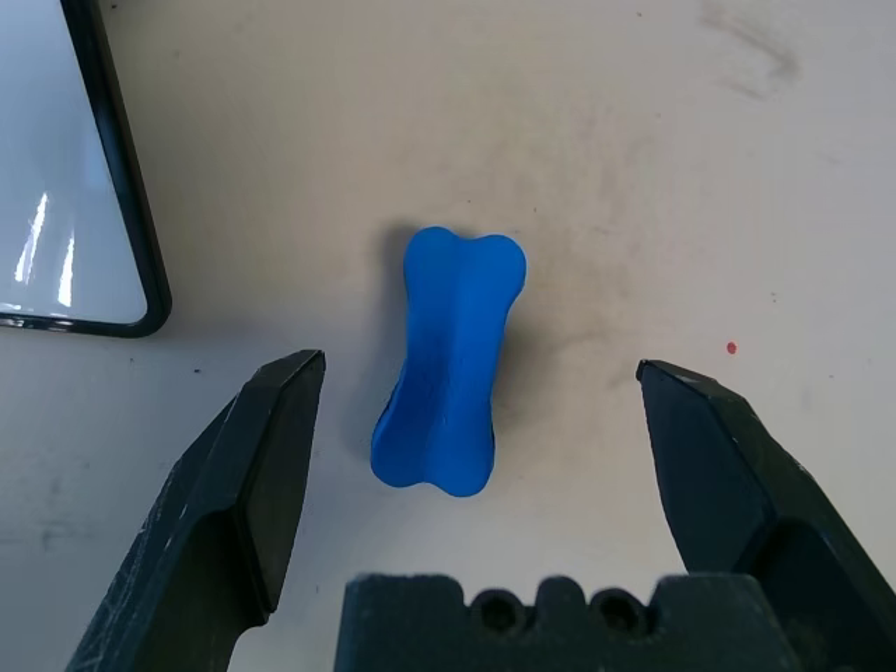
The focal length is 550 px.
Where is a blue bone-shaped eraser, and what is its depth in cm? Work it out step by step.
Location: (448, 360)
Opposite edges: (427, 482), (469, 238)
Size in the image = √((469 − 427)² + (482 − 238)²) = 248 px
Actual size ≈ 6.7 cm
Depth = focal length × actual size / size in the image = 550 × 6.7 / 248 = 14.9 cm
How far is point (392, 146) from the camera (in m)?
0.164
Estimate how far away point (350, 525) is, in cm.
17.2
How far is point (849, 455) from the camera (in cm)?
17.4
